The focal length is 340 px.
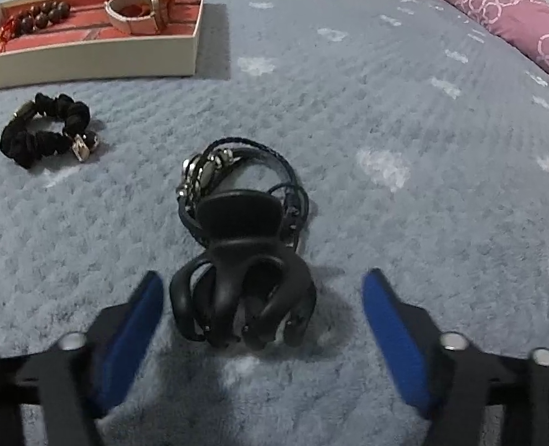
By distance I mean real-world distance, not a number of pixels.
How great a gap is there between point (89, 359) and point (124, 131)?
16.5 centimetres

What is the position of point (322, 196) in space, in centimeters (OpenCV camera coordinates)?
(2.5, -1.4, 18.0)

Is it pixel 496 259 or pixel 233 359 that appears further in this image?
pixel 496 259

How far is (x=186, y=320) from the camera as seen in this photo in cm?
10.3

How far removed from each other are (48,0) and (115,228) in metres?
0.432

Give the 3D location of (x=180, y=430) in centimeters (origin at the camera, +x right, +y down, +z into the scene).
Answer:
(-3.0, 7.1, 9.7)

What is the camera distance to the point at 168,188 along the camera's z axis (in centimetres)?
17.3

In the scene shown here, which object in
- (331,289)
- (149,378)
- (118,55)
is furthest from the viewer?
(118,55)

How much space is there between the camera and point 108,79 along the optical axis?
0.766 ft

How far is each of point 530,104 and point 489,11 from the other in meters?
0.494

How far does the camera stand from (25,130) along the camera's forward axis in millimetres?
171

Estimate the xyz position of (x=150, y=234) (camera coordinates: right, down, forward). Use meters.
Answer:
(-0.058, 0.006, 0.153)

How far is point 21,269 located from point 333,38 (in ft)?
1.189

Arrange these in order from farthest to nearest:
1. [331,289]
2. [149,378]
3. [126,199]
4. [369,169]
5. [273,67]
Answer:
[273,67] → [369,169] → [126,199] → [331,289] → [149,378]

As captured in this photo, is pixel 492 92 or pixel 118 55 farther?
pixel 492 92

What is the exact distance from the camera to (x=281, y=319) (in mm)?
100

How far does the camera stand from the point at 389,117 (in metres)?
0.240

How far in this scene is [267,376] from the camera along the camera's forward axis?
0.115 meters

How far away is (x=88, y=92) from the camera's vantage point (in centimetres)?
21.9

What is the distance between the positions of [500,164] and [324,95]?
150 millimetres

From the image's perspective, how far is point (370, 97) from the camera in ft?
0.838

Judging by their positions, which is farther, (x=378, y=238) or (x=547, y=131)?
(x=547, y=131)

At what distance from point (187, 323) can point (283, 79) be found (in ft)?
0.707
